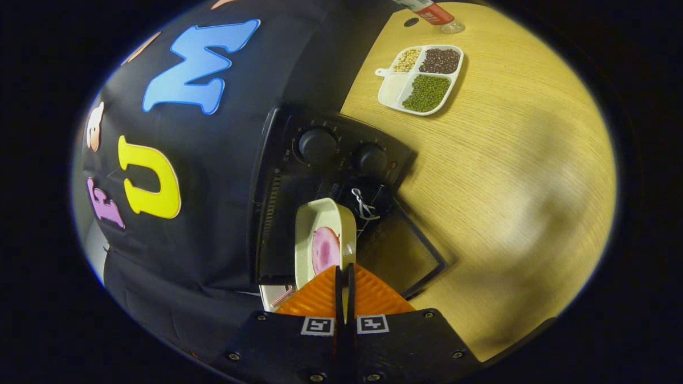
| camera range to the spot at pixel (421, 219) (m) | 0.220 |
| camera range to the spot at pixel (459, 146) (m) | 0.176 |
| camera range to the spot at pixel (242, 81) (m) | 0.318 |
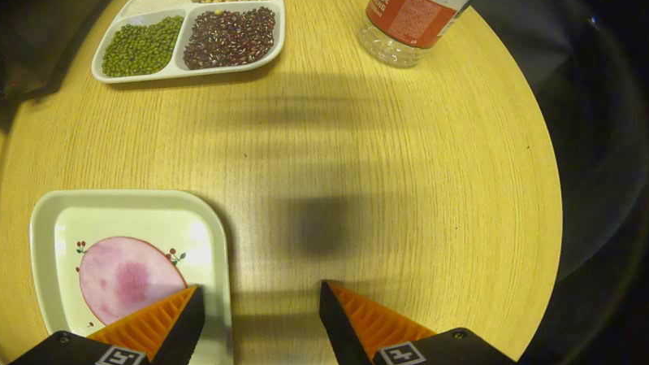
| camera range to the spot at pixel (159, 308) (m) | 0.092 |
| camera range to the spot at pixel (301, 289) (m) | 0.140 |
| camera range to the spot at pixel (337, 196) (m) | 0.156 |
